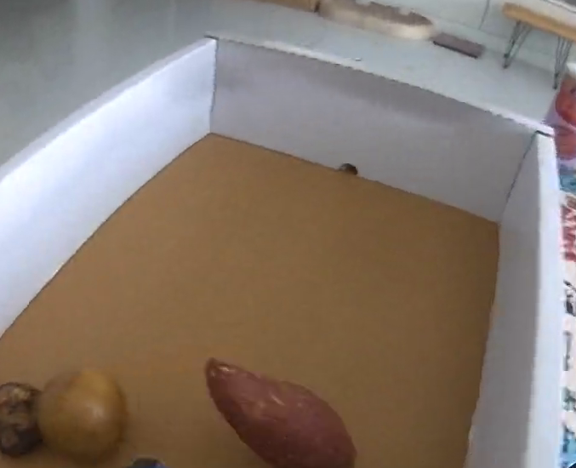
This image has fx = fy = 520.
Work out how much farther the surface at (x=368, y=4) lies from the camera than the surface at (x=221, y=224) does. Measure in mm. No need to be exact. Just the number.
2302
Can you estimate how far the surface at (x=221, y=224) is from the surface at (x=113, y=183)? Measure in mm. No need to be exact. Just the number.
89
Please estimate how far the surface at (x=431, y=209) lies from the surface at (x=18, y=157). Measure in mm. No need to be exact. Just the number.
326
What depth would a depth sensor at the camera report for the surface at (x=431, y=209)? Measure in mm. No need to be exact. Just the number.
442
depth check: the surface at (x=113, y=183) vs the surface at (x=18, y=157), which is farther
surface at (x=113, y=183)
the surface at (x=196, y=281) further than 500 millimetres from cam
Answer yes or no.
no
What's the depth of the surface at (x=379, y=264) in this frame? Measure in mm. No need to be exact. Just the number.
381
